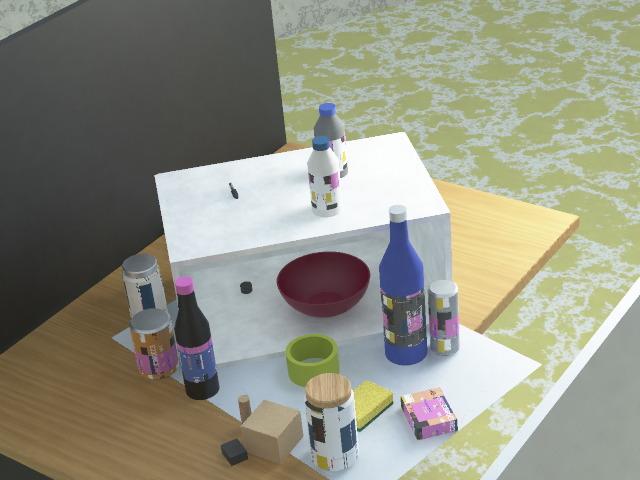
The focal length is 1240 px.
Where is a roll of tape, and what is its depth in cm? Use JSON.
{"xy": [311, 350], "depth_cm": 223.3}
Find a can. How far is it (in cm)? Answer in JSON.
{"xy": [154, 343], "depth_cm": 218.0}
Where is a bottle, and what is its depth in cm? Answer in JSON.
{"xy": [402, 295], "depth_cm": 211.9}
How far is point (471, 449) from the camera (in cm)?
332.0
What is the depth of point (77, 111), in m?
2.37
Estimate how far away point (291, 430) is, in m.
2.02
